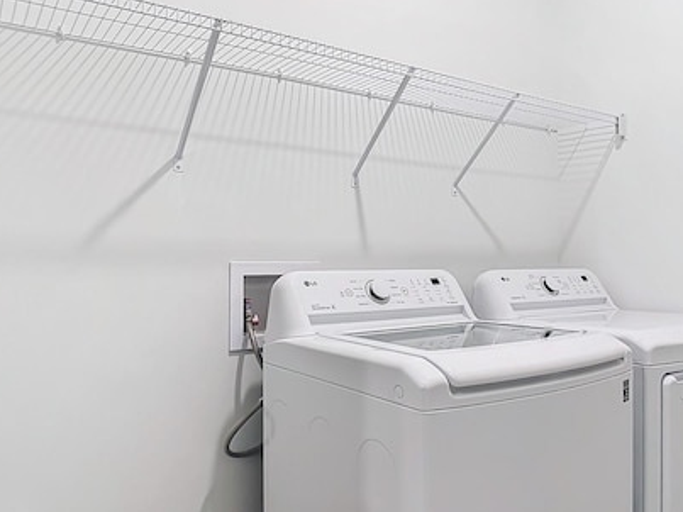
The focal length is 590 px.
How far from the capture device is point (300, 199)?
1843 millimetres

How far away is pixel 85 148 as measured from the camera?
1499 millimetres

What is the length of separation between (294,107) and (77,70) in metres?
0.62

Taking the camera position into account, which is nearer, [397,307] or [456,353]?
[456,353]

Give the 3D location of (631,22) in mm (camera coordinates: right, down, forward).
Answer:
(1105, -887, 2250)

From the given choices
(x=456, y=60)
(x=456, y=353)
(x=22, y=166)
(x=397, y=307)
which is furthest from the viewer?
(x=456, y=60)

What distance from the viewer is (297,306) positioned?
1583mm

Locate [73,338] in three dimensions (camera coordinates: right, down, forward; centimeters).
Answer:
(-66, 20, 147)

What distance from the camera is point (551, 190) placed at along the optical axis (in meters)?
2.50

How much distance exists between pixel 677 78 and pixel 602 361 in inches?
51.8

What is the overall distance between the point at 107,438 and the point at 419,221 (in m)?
1.21

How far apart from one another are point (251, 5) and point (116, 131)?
0.57 m

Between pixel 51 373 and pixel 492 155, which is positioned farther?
pixel 492 155

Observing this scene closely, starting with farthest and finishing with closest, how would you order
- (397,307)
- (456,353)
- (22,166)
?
(397,307)
(22,166)
(456,353)

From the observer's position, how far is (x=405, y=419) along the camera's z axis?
1.09m

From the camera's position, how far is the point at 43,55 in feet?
4.75

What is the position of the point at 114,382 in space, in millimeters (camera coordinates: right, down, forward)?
(-579, 323, 1526)

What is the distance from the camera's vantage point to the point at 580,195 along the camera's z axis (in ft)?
7.99

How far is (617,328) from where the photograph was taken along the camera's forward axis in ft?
5.40

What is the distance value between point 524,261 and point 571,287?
27cm

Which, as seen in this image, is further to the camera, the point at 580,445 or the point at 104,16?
the point at 104,16

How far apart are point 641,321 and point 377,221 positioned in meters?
0.88

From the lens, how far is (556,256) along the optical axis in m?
2.51
